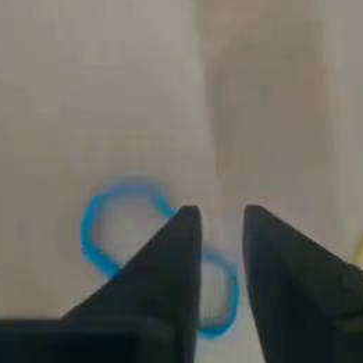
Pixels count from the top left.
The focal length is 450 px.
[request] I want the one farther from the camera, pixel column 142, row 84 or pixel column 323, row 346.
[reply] It's pixel column 142, row 84.
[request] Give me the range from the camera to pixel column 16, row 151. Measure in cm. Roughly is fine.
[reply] 16 cm or so.
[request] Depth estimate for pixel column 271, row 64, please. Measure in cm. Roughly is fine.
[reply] Roughly 16 cm from the viewpoint.
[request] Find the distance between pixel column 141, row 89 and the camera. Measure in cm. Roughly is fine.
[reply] It's roughly 16 cm from the lens.
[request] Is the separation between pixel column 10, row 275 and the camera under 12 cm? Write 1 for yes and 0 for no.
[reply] 0
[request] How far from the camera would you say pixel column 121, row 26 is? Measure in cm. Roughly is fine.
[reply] Its depth is about 15 cm.
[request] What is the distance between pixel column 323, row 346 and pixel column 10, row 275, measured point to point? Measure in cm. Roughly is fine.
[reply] The distance is about 13 cm.
